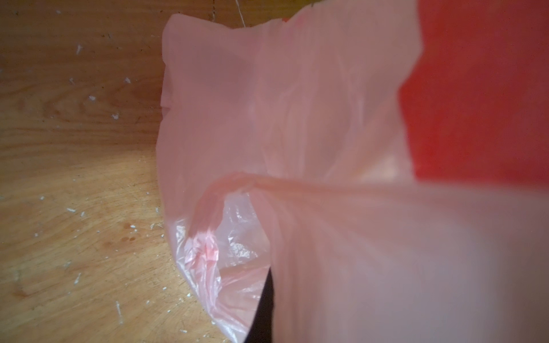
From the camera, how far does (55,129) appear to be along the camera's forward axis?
140 mm

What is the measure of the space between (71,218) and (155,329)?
0.391 ft

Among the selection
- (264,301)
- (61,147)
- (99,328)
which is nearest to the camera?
(264,301)

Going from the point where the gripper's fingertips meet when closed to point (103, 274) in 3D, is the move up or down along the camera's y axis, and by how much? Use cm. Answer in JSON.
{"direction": "down", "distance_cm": 3.5}

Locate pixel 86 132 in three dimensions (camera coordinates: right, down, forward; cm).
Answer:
(-14.7, -2.3, 14.7)

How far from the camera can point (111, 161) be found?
154 millimetres

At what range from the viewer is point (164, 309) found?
0.597 ft

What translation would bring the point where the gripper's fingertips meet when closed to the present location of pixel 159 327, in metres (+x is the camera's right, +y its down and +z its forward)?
(-0.112, 0.093, 0.088)

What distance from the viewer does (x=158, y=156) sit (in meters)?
0.165

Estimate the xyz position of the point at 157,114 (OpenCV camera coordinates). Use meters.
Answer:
(-0.102, -0.040, 0.162)

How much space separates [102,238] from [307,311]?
0.179 metres

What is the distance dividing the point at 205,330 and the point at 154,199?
139mm

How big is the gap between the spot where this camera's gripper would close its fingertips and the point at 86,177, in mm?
164

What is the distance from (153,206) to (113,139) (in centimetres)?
6.0

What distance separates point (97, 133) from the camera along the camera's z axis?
14.9cm

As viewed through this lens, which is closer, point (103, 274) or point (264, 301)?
point (264, 301)

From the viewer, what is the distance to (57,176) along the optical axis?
14.3 centimetres

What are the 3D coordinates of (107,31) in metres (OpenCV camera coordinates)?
(-0.129, -0.094, 0.145)

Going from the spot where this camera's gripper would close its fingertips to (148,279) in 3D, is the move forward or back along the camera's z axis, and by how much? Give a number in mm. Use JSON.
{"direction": "forward", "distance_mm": 80}

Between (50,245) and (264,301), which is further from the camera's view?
(50,245)

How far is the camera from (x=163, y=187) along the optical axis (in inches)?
6.66

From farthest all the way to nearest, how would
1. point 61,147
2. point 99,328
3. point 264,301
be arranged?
1. point 99,328
2. point 61,147
3. point 264,301

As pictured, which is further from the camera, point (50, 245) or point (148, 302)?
point (148, 302)

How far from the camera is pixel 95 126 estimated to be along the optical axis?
0.148m

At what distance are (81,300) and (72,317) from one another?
14 mm

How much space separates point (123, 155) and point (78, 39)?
0.082 metres

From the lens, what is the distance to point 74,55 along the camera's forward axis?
5.48 inches
